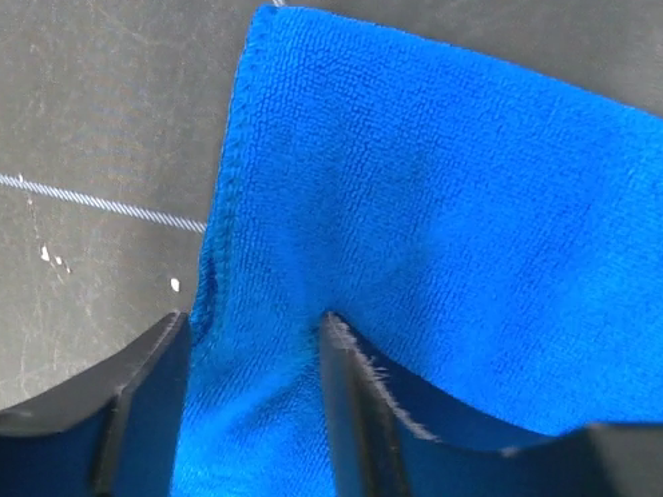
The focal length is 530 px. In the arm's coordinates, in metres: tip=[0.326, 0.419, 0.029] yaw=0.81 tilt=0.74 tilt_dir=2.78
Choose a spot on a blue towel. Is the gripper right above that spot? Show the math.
Blue towel: at (488, 214)
Where the gripper would land: (252, 331)
Gap right in the image ~ 0.060 m
Gap up in the image ~ 0.036 m
Image right, in the arm's axes = (cos(yaw), sin(yaw)) = (cos(0.81), sin(0.81)) = (0.689, 0.724)
Image up, in the arm's axes = (-sin(yaw), cos(yaw)) = (-0.724, 0.689)
Move = gap right * image right + gap up * image up = 0.060 * (0.689, 0.724) + 0.036 * (-0.724, 0.689) = (0.015, 0.068) m
New position = tip + move = (0.326, 0.419) + (0.015, 0.068) = (0.341, 0.487) m
Distance to move = sqrt(0.015**2 + 0.068**2) = 0.070 m
Lined up (within 0.02 m)? 0.070 >= 0.02, so no
